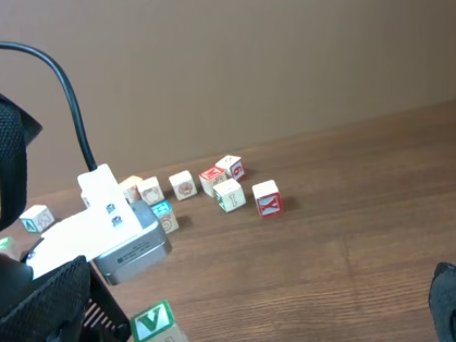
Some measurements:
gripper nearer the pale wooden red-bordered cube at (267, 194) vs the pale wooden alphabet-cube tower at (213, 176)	the pale wooden red-bordered cube
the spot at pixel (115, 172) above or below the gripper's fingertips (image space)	above
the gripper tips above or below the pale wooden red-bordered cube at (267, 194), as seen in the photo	below
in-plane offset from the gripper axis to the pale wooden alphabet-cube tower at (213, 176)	left 2.7 inches, down 6.8 inches
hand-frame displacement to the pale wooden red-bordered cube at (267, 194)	right 0.3 inches, down 6.2 inches, forward 11.7 inches
